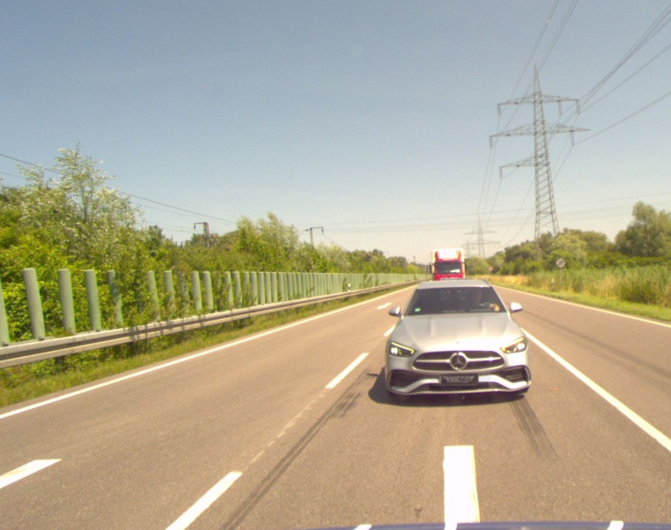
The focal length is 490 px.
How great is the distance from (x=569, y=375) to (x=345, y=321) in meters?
12.4

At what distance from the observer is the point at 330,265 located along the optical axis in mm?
36895

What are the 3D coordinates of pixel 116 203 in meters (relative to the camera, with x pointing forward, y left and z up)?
(18.09, 6.70, 1.97)

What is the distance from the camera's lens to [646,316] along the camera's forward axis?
13.6 meters

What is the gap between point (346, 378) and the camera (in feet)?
27.1

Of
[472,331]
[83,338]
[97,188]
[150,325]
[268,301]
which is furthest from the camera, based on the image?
[268,301]

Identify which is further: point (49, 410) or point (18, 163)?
point (18, 163)

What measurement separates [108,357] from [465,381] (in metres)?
8.47

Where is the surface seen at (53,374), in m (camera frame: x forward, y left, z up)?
(9.87, 4.66, -1.92)

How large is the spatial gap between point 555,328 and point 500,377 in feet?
28.2

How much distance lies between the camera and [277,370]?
956 cm

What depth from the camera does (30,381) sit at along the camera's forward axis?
376 inches

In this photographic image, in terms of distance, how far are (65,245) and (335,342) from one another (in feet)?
25.4

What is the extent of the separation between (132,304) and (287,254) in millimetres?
21440

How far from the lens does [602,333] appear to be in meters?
11.1

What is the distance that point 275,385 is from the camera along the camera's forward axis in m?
8.28

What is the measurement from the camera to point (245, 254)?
2516 centimetres

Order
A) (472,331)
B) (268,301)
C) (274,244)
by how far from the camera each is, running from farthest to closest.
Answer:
(274,244)
(268,301)
(472,331)

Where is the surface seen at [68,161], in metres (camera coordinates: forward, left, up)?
(15.59, 6.91, 2.78)

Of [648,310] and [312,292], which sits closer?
[648,310]

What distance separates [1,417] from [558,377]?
784 cm

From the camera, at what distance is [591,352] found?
8.91m

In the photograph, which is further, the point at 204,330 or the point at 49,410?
the point at 204,330
